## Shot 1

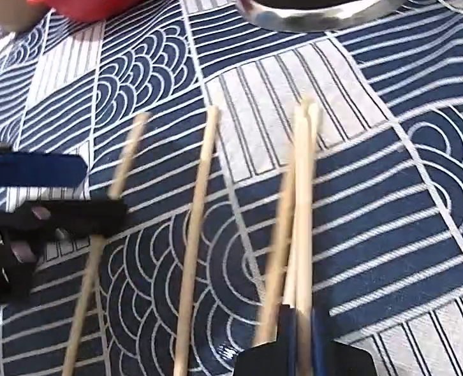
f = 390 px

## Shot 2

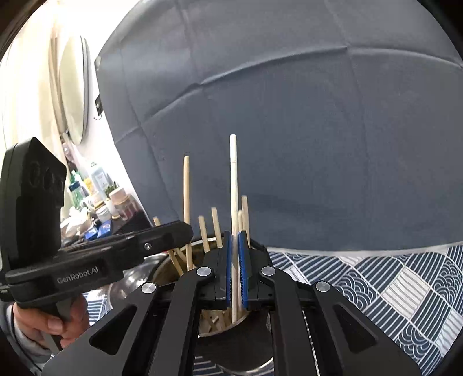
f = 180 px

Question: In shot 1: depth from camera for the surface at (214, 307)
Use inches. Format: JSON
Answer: {"result_in": 5.7}

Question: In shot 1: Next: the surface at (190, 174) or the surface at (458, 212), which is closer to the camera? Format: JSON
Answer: {"result": "surface at (458, 212)"}

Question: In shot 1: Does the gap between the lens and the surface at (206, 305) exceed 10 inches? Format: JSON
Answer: {"result": false}

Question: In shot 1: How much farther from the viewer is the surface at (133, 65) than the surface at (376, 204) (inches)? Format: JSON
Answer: {"result_in": 4.2}

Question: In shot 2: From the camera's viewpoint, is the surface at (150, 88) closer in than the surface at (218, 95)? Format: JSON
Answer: {"result": false}

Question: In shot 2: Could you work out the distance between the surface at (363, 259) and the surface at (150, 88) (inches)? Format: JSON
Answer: {"result_in": 19.8}

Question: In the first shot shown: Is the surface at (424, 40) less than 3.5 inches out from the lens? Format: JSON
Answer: {"result": false}

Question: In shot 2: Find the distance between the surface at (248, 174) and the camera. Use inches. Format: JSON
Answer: {"result_in": 10.9}

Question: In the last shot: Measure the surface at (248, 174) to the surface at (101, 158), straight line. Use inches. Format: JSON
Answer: {"result_in": 23.8}

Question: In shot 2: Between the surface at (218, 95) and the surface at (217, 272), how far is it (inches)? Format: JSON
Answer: {"result_in": 9.2}

